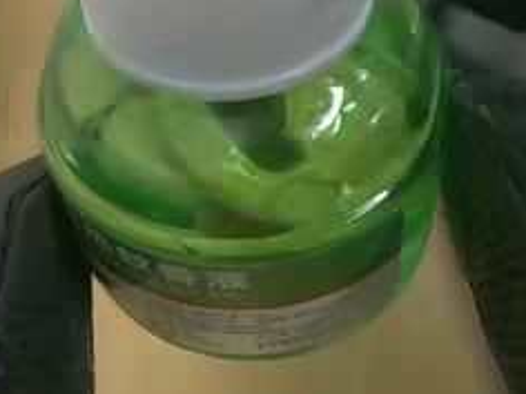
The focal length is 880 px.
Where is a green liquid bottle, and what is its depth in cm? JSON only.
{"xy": [241, 161], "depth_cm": 7.5}
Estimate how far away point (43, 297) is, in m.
0.080
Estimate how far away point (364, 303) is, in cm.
8.7
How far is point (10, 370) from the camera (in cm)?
6.9
